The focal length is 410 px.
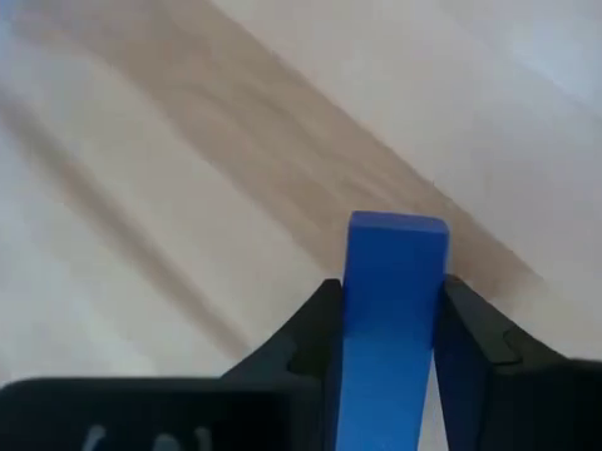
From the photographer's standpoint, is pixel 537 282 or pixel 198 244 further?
pixel 198 244

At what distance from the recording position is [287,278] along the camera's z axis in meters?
0.15

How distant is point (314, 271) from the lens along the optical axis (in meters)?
0.15

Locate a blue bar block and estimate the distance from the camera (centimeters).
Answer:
(389, 312), 9.6 centimeters

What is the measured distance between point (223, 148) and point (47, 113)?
0.10m

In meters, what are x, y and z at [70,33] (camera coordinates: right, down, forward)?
(-0.100, -0.084, 0.189)

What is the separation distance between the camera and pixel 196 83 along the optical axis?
0.16m

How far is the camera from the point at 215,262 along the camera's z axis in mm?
165

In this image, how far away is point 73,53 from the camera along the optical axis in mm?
189

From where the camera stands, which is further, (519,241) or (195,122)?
(195,122)

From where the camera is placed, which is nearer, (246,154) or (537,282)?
(537,282)

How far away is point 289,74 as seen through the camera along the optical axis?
146 millimetres

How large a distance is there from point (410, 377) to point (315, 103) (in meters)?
0.09

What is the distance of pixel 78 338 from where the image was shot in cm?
20.0

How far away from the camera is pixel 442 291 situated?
0.09m

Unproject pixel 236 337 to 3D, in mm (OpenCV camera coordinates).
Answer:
(-25, 44, 163)

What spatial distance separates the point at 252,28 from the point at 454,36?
72 mm

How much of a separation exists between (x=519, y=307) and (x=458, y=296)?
45 millimetres
